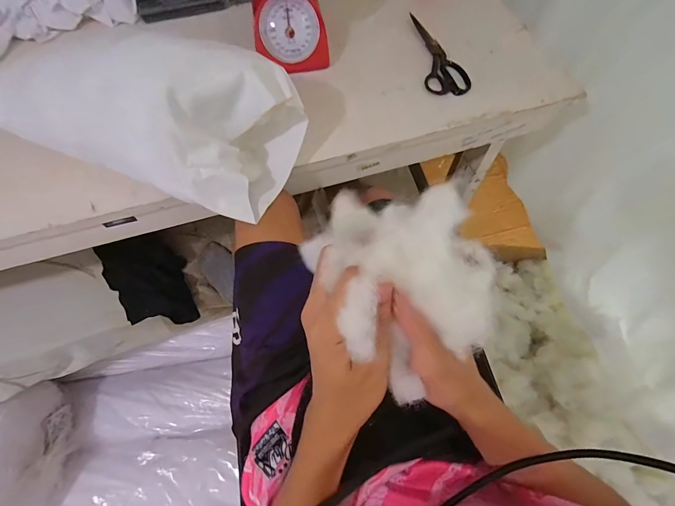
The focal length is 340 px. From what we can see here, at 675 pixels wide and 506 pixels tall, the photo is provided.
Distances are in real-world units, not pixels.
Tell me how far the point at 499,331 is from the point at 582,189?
15.14 inches

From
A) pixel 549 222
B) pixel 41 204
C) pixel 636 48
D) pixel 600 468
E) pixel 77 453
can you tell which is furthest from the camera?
pixel 77 453

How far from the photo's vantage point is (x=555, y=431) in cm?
74.3

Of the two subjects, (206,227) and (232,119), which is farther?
(206,227)

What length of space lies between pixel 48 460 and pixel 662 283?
4.905ft

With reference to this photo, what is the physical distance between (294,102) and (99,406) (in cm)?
112.1

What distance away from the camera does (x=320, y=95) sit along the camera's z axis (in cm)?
63.2

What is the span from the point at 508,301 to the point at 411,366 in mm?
811

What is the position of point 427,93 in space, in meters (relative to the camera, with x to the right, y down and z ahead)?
(0.166, -0.293, 0.630)

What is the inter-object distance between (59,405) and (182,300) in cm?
55.1

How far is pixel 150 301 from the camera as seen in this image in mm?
762

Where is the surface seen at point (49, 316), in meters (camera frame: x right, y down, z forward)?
(-0.640, 0.142, 0.760)

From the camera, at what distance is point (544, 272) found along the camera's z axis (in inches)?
35.81

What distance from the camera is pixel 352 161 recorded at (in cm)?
60.0

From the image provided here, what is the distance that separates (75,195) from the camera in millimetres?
532

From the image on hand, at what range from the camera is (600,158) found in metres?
0.729

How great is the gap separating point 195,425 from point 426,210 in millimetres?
1115

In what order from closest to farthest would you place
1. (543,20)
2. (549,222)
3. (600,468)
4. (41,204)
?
(41,204)
(600,468)
(543,20)
(549,222)

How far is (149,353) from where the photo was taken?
1.110m

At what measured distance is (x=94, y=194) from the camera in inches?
20.77

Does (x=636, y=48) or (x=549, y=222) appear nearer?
(x=636, y=48)

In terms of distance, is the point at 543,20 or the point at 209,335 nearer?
the point at 543,20

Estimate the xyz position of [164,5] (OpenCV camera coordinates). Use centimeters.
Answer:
(-36.2, -52.0, 71.7)
